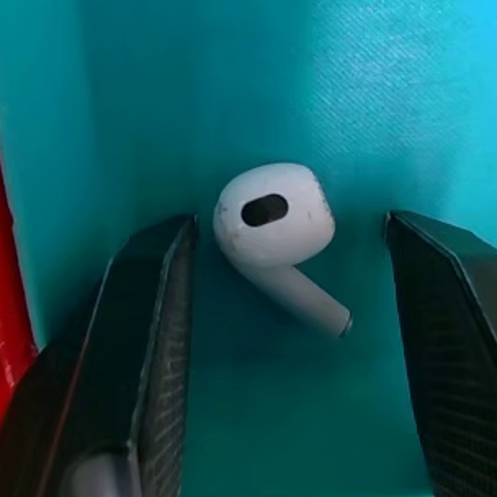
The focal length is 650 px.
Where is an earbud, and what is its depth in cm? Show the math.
Location: (273, 226)
Opposite edges: (263, 165), (288, 311)
Span in the image = sqrt((288 - 263)^2 + (311 - 165)^2) = 148 px
Physical span: about 2.2 cm
Distance from the camera = focal length * physical span / span in the image = 650 * 2.2 / 148 = 9.7 cm
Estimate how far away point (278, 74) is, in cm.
9.2
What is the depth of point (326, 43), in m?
0.090
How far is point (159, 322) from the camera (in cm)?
6.4
